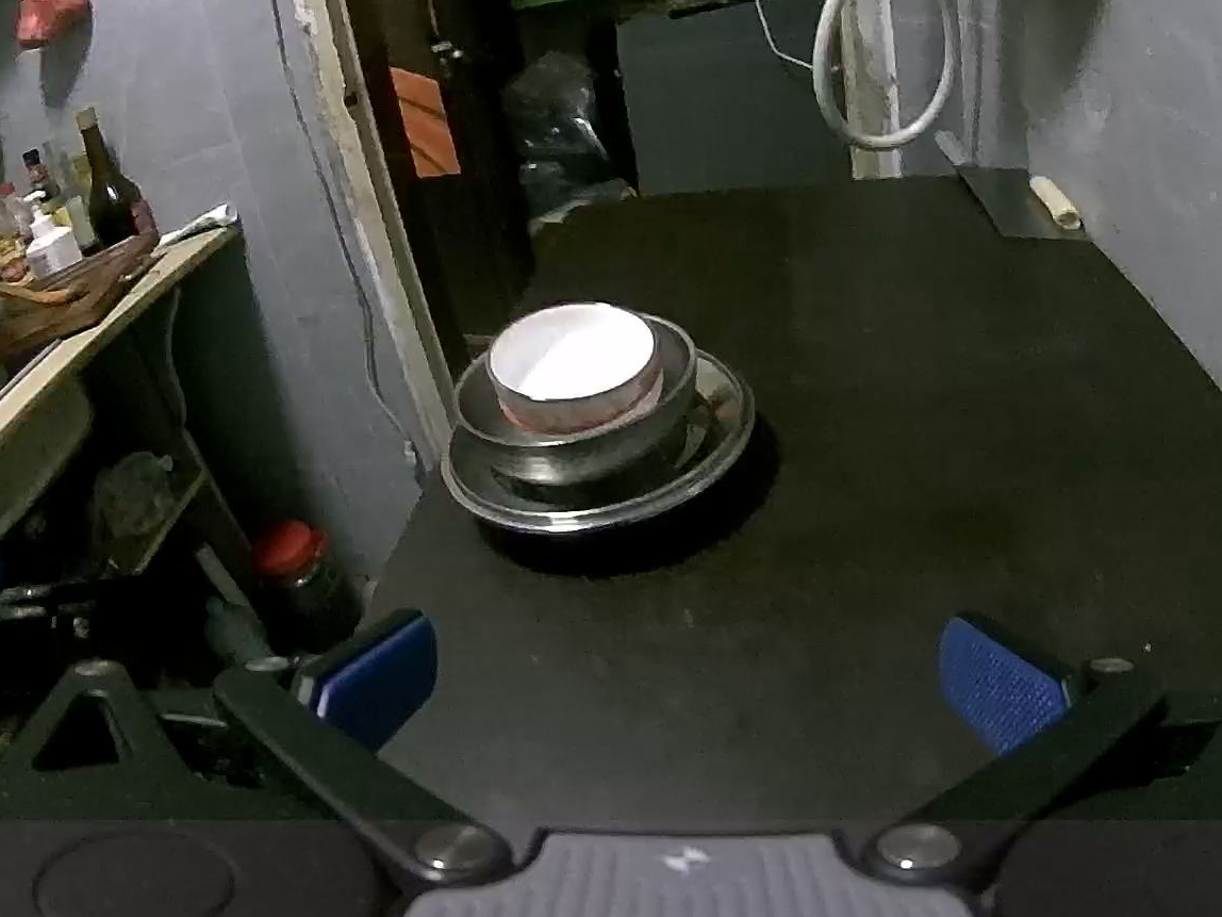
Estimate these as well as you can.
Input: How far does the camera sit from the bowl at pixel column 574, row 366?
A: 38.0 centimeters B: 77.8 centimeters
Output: A
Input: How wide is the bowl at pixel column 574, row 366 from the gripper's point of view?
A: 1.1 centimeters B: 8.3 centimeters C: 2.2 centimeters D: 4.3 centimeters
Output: B
